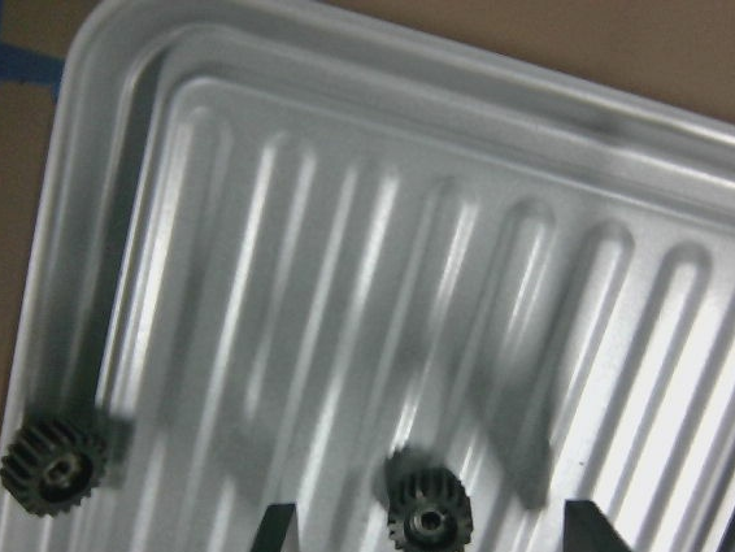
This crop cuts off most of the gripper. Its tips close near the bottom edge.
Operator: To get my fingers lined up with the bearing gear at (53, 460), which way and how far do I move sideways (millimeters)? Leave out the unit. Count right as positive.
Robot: -90
